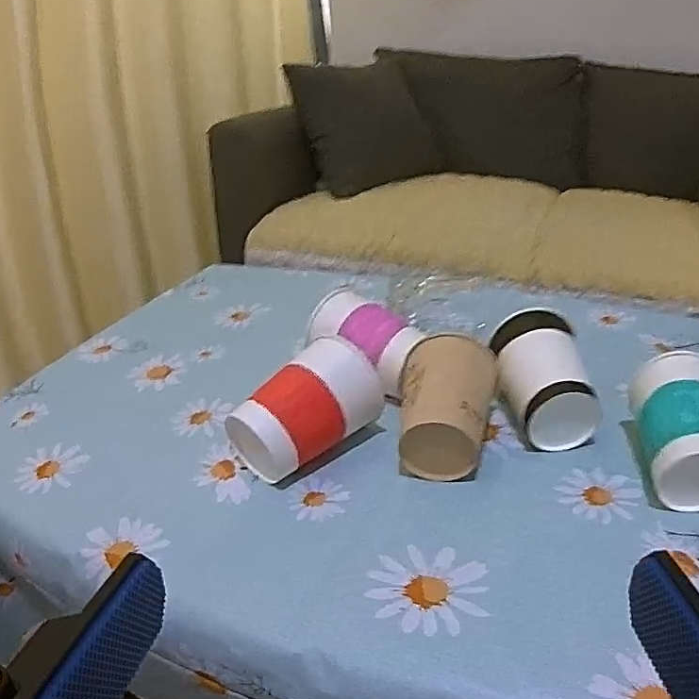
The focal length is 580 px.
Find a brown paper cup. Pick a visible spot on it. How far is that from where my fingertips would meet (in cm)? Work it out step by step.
Where the fingertips would meet: pixel (396, 561), depth ≈ 12.9 cm
Brown paper cup: pixel (448, 373), depth ≈ 38.0 cm
Ahead = object depth - fingertip depth = 38.0 - 12.9 = 25.1 cm
Right of the fingertips ≈ 3.6 cm
Down from the fingertips ≈ -5.5 cm
Straight-line distance = √(ahead² + right² + down²) = √(25.1² + 3.6² + (-5.5)²) = 25.9 cm
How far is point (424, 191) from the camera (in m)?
1.18
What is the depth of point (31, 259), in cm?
91.6
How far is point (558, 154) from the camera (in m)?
1.27
